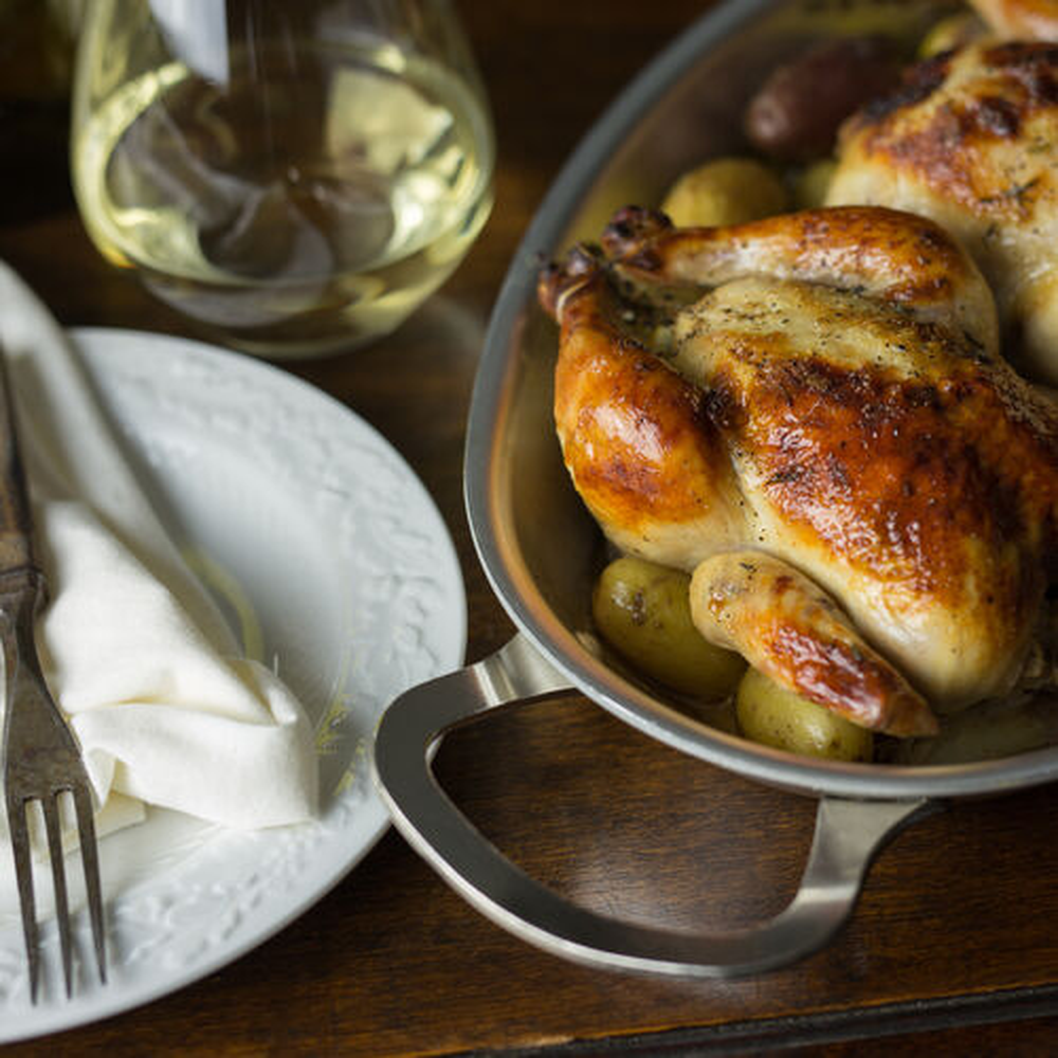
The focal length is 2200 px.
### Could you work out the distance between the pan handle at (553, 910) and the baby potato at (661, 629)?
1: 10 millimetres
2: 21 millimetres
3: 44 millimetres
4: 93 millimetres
4

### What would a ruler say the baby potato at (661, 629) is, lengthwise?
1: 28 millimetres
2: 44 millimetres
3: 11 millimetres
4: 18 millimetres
2

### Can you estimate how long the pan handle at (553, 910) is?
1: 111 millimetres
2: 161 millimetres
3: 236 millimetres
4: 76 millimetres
1

